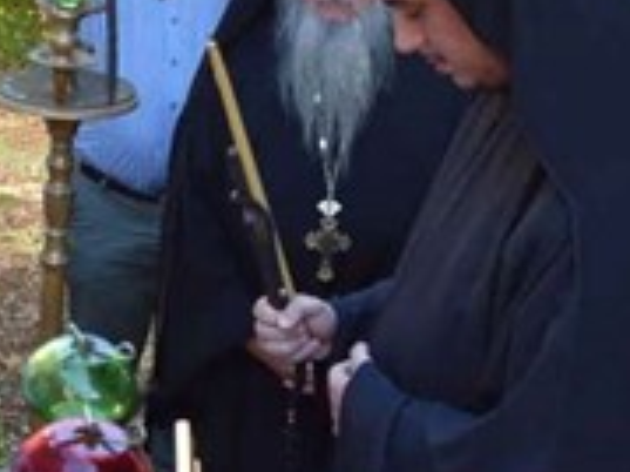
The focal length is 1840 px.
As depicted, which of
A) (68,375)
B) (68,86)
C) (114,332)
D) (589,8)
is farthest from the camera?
(114,332)

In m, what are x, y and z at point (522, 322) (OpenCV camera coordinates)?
(0.28, 0.12, 2.64)

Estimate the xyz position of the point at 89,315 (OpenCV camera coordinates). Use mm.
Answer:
(-593, 210, 4853)

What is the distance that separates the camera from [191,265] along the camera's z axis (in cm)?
398

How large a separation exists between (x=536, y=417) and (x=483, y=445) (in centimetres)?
9

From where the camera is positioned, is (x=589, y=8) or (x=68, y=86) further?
(x=68, y=86)

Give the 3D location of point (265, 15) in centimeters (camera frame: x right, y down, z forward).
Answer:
(-11, -48, 403)

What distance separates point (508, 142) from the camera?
2.83 meters

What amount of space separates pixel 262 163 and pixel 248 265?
22cm

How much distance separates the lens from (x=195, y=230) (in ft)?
13.0

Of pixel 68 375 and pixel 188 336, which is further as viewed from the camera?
pixel 188 336

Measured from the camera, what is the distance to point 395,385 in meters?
2.84

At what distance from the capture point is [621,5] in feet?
8.57

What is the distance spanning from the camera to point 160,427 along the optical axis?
4.25 metres

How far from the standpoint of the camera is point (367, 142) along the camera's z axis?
4.00 meters

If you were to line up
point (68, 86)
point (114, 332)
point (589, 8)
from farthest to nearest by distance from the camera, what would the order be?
point (114, 332) → point (68, 86) → point (589, 8)

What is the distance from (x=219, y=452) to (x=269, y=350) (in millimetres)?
912

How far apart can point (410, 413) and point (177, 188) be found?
140 cm

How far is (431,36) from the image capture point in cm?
268

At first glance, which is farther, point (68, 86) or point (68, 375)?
point (68, 86)

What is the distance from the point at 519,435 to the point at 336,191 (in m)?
1.48

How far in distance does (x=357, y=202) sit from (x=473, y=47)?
52.5 inches

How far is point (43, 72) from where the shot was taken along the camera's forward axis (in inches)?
154
